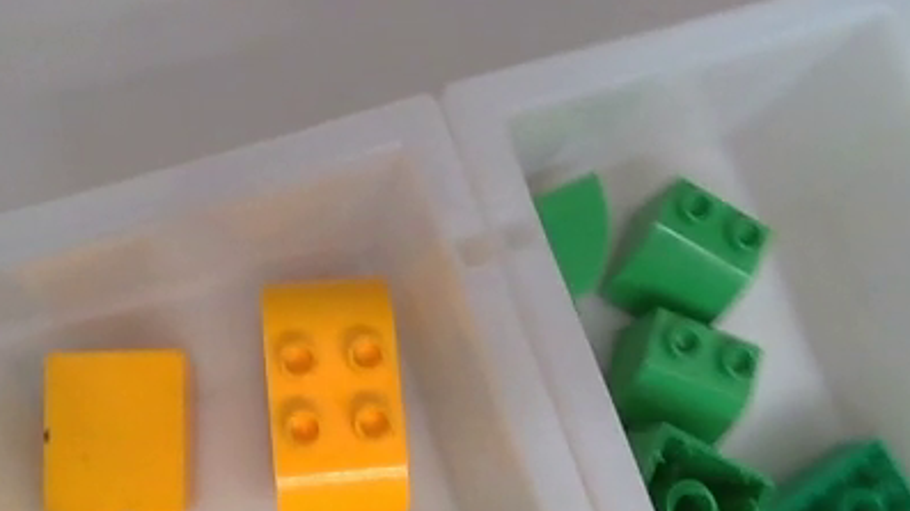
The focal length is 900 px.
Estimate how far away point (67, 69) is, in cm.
25.6
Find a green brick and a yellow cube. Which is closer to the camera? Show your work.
Green brick: pixel (691, 250), depth ~ 24.7 cm
Yellow cube: pixel (115, 434), depth ~ 20.9 cm
Depths: 20.9 < 24.7
Answer: yellow cube
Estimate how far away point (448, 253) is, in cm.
18.7
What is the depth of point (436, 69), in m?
0.275
